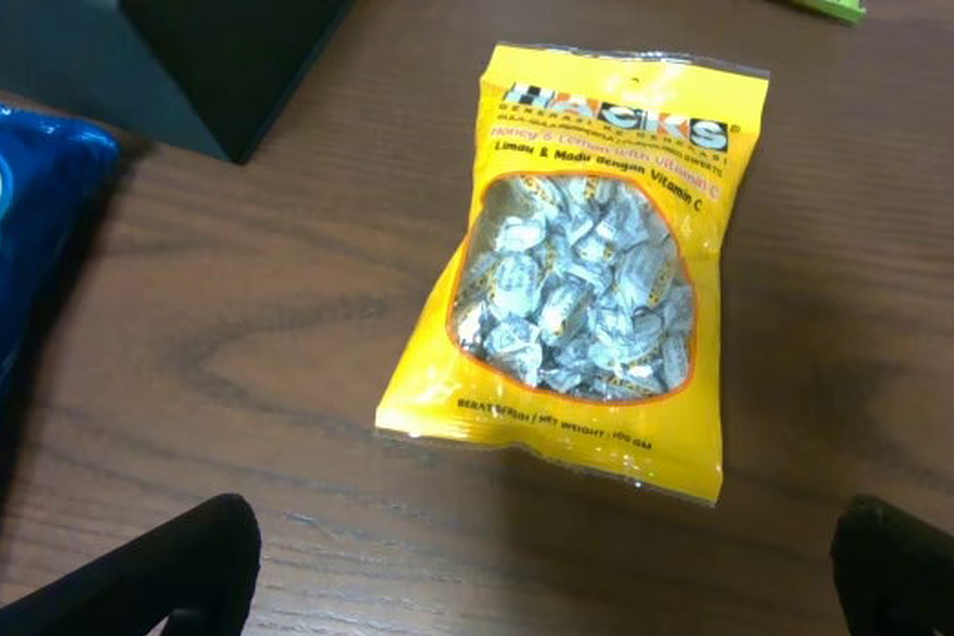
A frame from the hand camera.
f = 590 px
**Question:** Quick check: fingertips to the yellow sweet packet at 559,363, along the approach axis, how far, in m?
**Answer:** about 0.092 m

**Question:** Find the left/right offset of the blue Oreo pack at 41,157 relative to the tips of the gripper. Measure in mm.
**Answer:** left: 176 mm

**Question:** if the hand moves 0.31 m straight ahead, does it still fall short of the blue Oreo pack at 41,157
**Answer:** no

